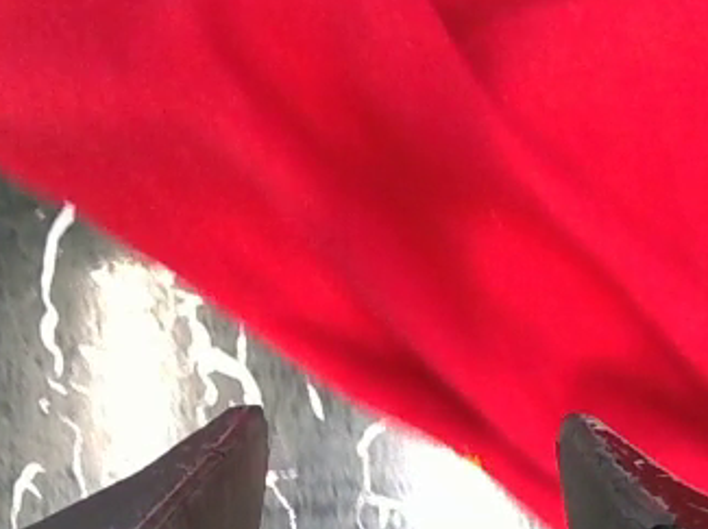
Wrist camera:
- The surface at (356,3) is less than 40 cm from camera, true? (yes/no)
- yes
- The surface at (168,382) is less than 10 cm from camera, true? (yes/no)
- no
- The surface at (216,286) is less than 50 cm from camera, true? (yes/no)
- yes
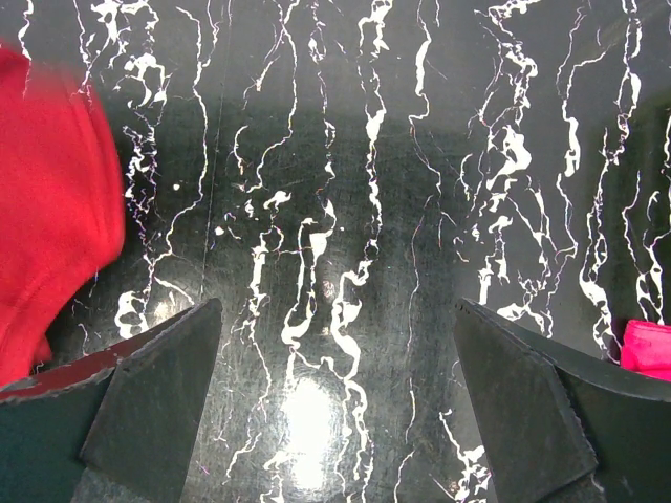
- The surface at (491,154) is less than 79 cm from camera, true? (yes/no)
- yes
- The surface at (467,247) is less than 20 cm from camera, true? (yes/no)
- no
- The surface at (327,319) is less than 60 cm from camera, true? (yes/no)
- yes
